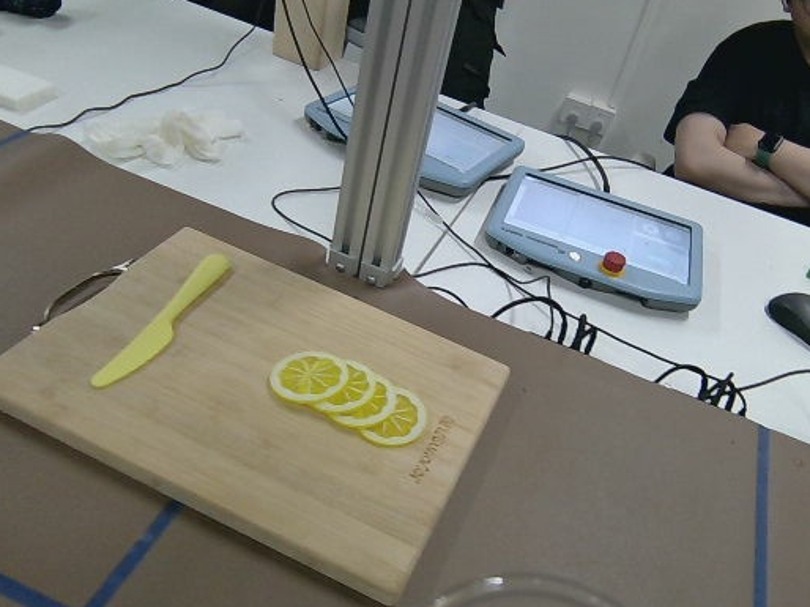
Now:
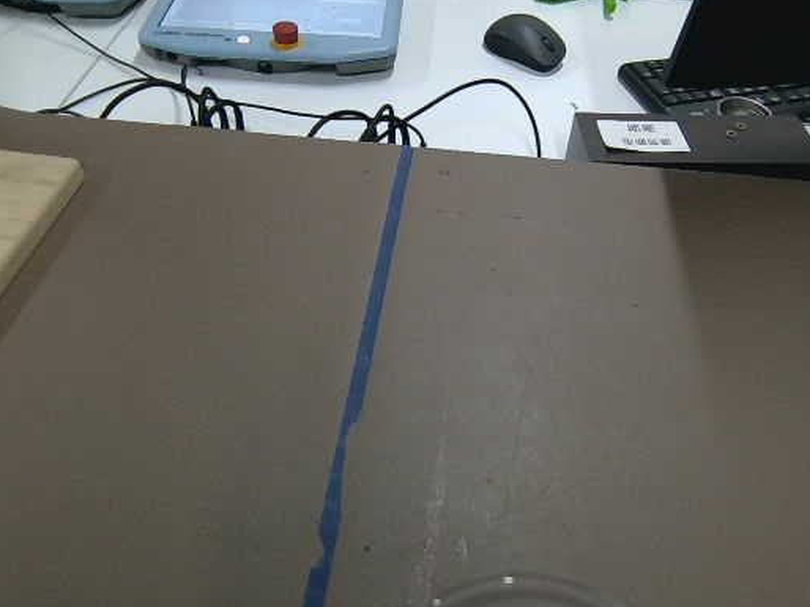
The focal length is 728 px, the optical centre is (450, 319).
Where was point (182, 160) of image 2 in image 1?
[579, 385]
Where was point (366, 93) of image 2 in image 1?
[671, 333]
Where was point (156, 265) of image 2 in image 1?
[574, 487]
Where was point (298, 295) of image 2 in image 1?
[694, 555]
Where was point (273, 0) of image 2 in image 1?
[594, 223]
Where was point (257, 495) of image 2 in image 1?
out of view
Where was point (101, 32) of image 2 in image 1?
[446, 208]
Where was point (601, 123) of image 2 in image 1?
out of view
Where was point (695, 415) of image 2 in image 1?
out of view
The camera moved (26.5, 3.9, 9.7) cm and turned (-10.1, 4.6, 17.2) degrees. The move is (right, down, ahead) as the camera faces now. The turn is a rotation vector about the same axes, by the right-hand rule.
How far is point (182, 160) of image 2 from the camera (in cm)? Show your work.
In image 1: (579, 385)
Lens distortion: small
With the camera's turn undone = (579, 385) rotated by (10.1, -4.6, -17.2) degrees = (515, 226)
Parallax in x = 515 − 182 = 333 px
Pixels from centre = 515 − 450 = 65 px
Depth = (focal length × move right − pixels from centre × move ahead) / parallax = (728 × 26.5 − 65 × 9.7) / 333 = (19292 − 630.5) / 333 = 18661.5 / 333 = 56.0 cm
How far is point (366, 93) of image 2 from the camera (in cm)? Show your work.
In image 1: (671, 333)
Lens distortion: small
With the camera's turn undone = (671, 333) rotated by (10.1, -4.6, -17.2) degrees = (588, 149)
Parallax in x = 588 − 366 = 222 px
Pixels from centre = 588 − 450 = 138 px
Depth = (focal length × move right − pixels from centre × move ahead) / parallax = (728 × 26.5 − 138 × 9.7) / 222 = (19292 − 1338.6) / 222 = 17953.4 / 222 = 80.9 cm
